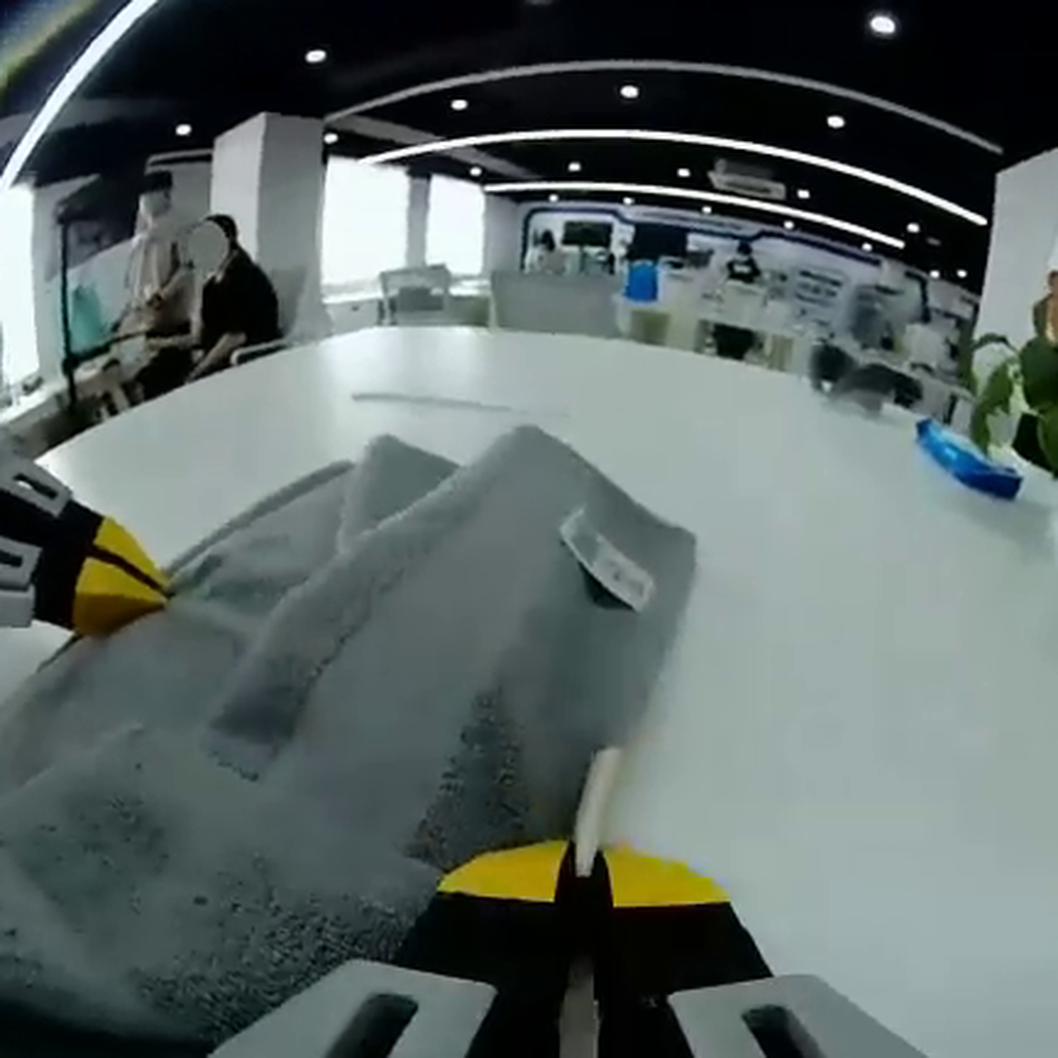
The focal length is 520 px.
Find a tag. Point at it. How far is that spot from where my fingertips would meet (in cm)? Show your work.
Where the fingertips would meet: pixel (616, 811), depth: about 12.8 cm
Tag: pixel (629, 582), depth: about 19.4 cm
Forward = object depth - fingertip depth = 19.4 - 12.8 = 6.6 cm
Right of the fingertips: about 1.0 cm
Down from the fingertips: about -6.2 cm
Distance = sqrt(forward^2 + right^2 + down^2) = sqrt(6.6^2 + 1.0^2 + (-6.2)^2) = 9.1 cm
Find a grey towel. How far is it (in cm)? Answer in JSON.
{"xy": [226, 797], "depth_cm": 10.5}
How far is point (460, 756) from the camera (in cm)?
12.2
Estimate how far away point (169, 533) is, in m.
0.238
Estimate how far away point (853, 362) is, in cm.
66.7
